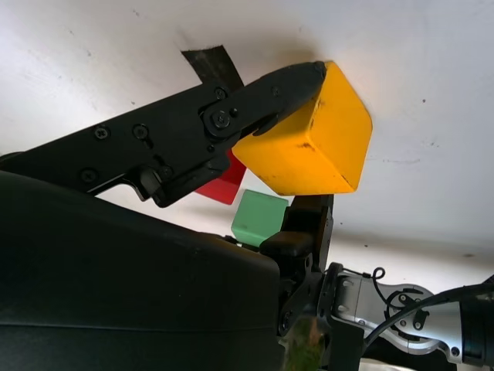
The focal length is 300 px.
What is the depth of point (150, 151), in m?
0.081
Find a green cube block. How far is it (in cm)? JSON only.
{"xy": [259, 214], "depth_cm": 31.4}
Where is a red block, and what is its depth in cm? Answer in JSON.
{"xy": [221, 189], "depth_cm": 19.3}
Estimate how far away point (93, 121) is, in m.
0.303
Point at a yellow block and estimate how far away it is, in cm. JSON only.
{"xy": [311, 154], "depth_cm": 12.1}
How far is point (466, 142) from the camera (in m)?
0.160
